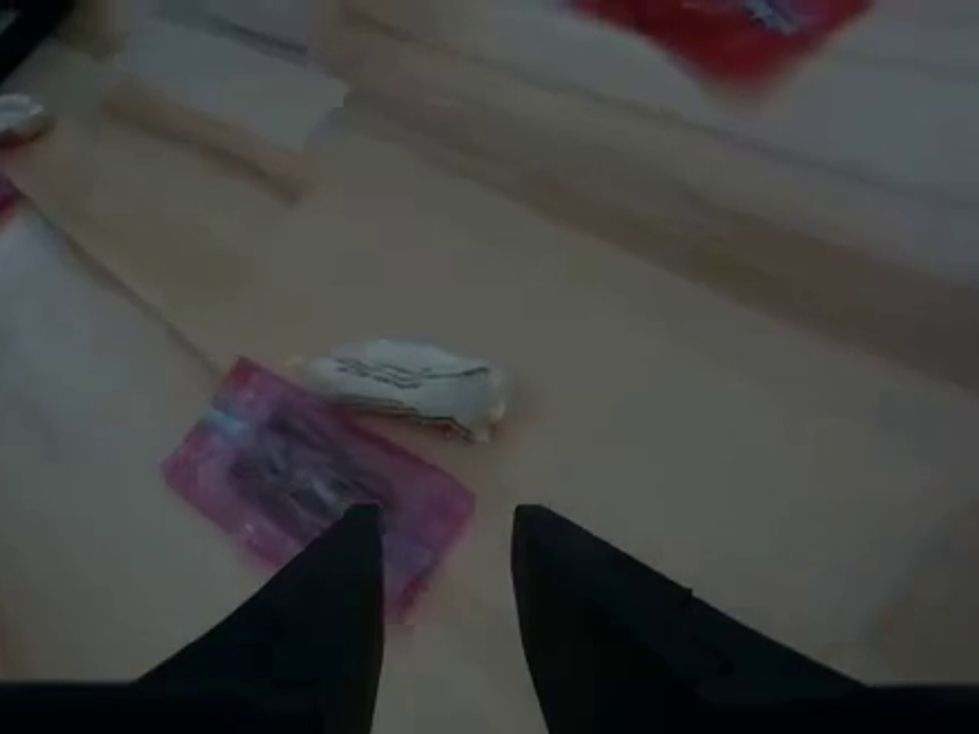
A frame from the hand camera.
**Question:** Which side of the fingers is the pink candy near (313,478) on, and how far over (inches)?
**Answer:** left: 1.3

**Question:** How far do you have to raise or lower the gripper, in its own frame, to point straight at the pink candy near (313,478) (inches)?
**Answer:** down: 1.9

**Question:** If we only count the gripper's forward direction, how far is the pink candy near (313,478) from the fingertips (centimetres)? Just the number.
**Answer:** 11.8

